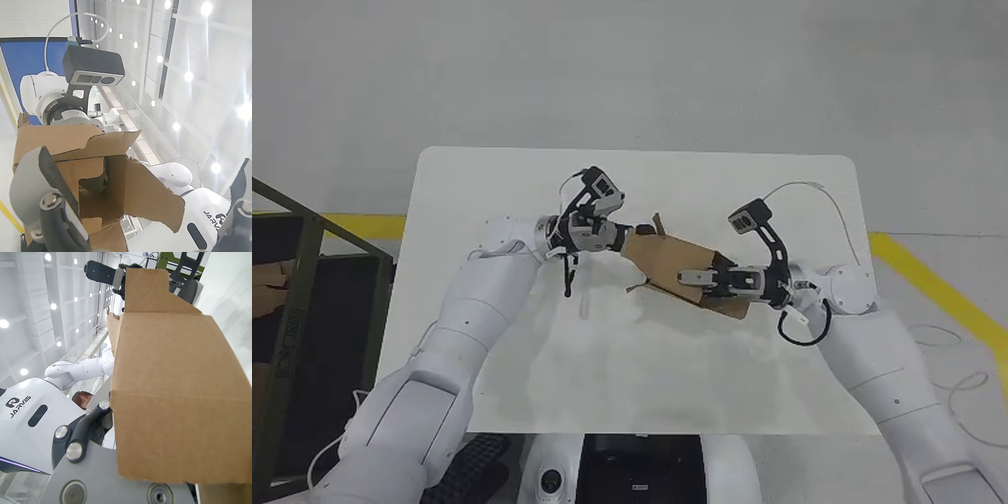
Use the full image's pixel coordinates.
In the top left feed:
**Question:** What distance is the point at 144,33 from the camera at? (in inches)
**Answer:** 249.8 inches, roughly.

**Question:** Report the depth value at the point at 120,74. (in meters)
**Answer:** The point at 120,74 sits about 0.227 meters away.

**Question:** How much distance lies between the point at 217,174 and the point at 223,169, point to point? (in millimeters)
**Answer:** Looks like 221 millimeters.

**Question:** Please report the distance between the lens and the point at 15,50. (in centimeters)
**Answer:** Roughly 267.0 centimeters from the viewpoint.

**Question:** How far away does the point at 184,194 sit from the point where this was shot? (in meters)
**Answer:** Approximately 0.509 meters.

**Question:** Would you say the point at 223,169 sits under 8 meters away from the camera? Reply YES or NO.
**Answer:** YES

